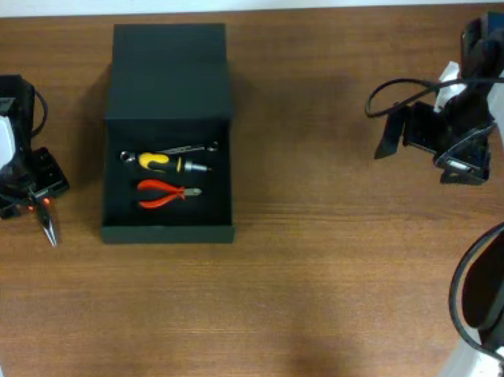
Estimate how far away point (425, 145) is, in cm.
75.9
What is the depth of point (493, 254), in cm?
52.3
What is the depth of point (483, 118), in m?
0.68
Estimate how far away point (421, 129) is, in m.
0.77
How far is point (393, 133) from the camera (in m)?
0.78
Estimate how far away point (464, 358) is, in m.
0.59
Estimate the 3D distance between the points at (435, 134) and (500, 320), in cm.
30.2
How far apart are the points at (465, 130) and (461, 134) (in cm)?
0.8
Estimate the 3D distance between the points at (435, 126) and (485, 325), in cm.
30.9
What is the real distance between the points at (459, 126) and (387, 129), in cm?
9.5
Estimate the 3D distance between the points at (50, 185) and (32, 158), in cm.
6.7
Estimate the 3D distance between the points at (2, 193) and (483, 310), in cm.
62.6
